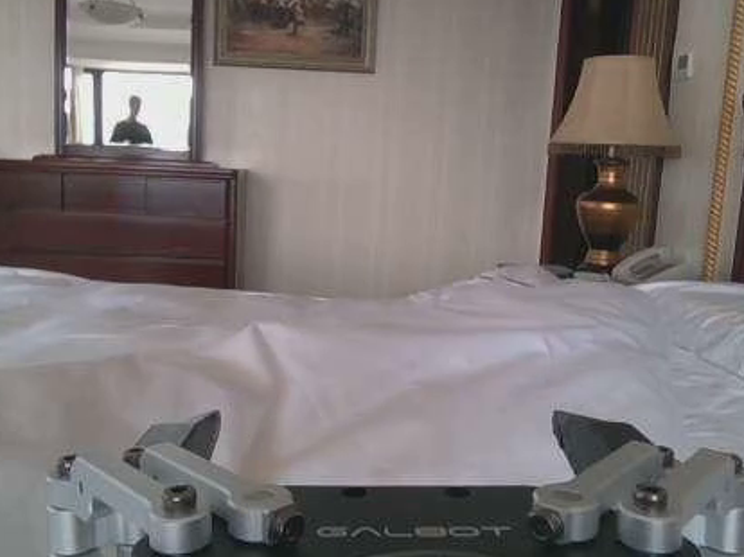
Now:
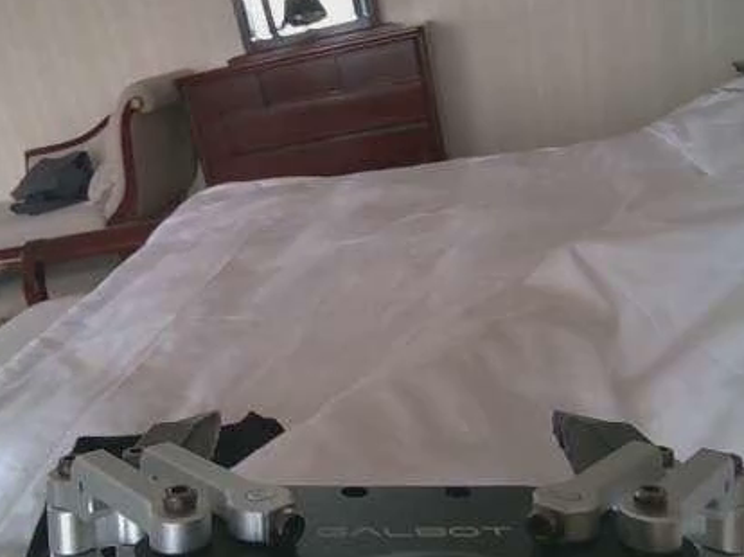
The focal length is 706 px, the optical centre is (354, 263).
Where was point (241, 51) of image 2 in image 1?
[51, 150]
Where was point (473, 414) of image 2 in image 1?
[42, 421]
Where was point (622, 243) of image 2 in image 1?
[305, 332]
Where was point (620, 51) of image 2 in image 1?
[413, 237]
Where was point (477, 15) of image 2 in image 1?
[291, 175]
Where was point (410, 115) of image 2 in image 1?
[208, 251]
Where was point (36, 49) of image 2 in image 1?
out of view
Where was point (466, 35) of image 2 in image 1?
[278, 190]
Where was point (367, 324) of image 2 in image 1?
hidden
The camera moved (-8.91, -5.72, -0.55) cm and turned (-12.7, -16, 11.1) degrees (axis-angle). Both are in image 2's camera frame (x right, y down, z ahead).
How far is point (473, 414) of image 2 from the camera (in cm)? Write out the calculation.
In image 1: (42, 421)
Lens distortion: small
Corrected for the turn = (42, 421) rotated by (12.7, 16, -11.1) degrees = (279, 290)
Disparity in x = 279 - 473 = -194 px
Pixels from centre = 279 - 354 = -75 px
Depth = (focal length × move right - pixels from centre × move ahead) / disparity = (706 × (-8.91) - (-75) × (-0.55)) / (-194) = (-6290.46 - 41.25) / (-194) = -6331.71 / (-194) = 32.6 cm
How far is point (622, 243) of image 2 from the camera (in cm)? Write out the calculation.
In image 1: (305, 332)
Lens distortion: small
Corrected for the turn = (305, 332) rotated by (12.7, 16, -11.1) degrees = (503, 163)
Disparity in x = 503 - 622 = -119 px
Pixels from centre = 503 - 354 = 149 px
Depth = (focal length × move right - pixels from centre × move ahead) / disparity = (706 × (-8.91) - 149 × (-0.55)) / (-119) = (-6290.46 - (-81.95)) / (-119) = -6208.51 / (-119) = 52.2 cm
